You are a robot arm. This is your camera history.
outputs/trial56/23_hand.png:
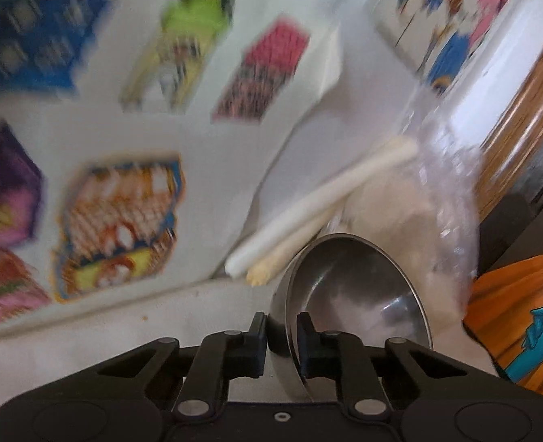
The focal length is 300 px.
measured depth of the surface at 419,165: 0.275 m
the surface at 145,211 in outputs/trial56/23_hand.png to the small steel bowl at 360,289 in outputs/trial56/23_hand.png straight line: 0.149 m
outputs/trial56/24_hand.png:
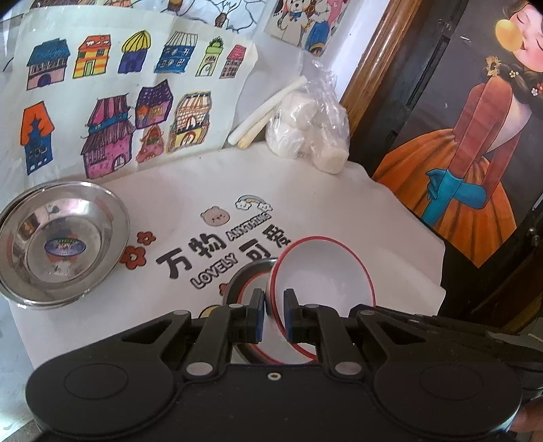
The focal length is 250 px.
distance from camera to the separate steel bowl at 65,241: 0.199 m
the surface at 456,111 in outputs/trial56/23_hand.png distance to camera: 0.393 m
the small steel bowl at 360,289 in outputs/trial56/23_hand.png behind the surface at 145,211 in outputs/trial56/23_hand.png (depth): 0.038 m
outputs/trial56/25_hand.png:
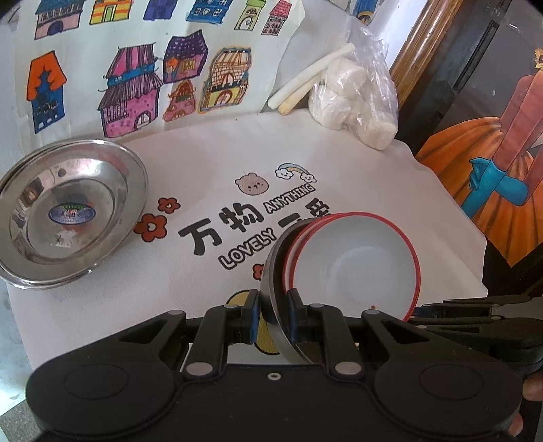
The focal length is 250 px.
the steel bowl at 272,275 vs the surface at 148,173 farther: the surface at 148,173
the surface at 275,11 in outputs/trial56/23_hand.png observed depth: 0.122 m
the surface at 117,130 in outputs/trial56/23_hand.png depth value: 0.119 m
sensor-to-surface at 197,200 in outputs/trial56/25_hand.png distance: 0.245 m
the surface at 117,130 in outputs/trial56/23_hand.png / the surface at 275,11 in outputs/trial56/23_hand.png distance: 0.092 m
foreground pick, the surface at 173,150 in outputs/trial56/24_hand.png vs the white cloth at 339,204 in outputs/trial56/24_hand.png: the surface at 173,150 in outputs/trial56/24_hand.png
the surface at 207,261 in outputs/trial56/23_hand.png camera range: 0.237 m
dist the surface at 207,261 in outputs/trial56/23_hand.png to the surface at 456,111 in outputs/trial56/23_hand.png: 0.430 m
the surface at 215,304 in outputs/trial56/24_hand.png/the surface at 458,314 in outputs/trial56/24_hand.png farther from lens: the surface at 458,314 in outputs/trial56/24_hand.png
